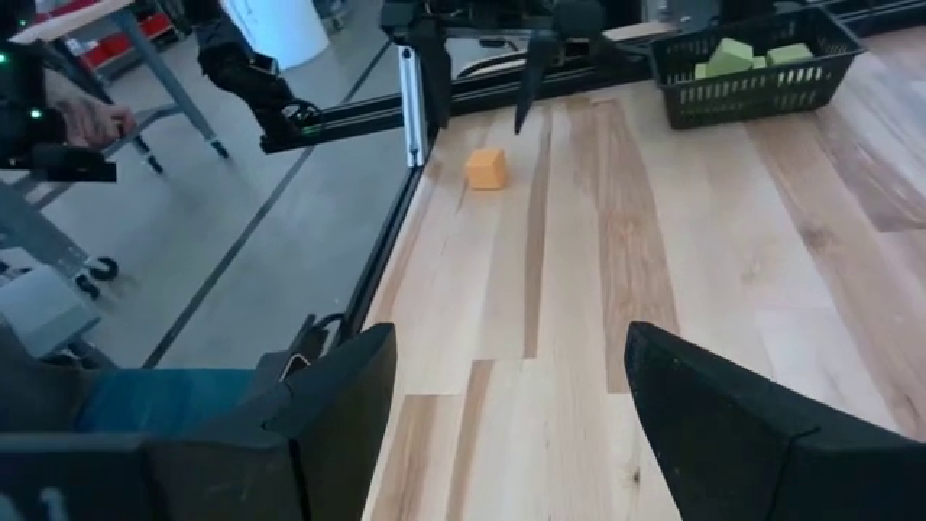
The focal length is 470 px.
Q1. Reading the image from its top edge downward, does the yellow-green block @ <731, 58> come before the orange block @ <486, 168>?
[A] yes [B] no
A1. A

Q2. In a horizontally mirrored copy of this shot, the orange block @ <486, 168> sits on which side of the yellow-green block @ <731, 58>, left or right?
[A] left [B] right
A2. B

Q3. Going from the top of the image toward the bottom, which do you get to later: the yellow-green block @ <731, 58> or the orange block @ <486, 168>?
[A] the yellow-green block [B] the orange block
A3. B

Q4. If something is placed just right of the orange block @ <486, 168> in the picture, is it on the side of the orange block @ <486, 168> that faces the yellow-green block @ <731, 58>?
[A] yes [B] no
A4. A

